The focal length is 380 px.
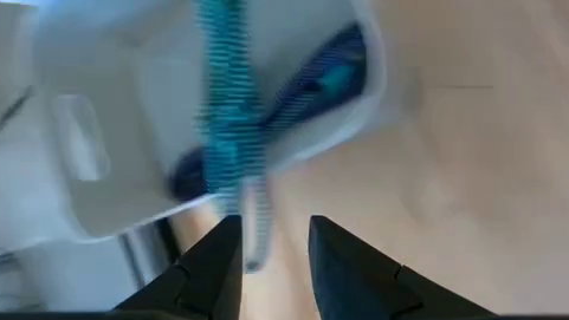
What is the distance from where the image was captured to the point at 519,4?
0.162 meters

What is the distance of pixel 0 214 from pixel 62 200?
2.874m

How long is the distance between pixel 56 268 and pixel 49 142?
2.331 metres

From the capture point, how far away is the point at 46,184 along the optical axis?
2.068m

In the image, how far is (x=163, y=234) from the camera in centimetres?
27.3

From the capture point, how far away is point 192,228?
26.8 centimetres

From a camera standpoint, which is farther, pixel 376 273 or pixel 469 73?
pixel 469 73

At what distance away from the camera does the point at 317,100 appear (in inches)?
7.83

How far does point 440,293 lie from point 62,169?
0.220 meters

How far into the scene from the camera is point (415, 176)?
189 millimetres

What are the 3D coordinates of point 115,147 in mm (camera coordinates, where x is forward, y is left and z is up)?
(246, 113, 9)

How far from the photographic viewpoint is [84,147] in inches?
9.20

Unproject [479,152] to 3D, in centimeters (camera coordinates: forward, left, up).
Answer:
(17.5, -8.5, 0.3)

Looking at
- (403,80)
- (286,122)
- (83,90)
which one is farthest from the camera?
(83,90)

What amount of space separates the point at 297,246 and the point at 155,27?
0.570 ft

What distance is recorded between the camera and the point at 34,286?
2277 mm

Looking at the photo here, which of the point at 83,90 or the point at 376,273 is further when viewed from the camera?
the point at 83,90

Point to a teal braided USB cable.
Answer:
(225,95)
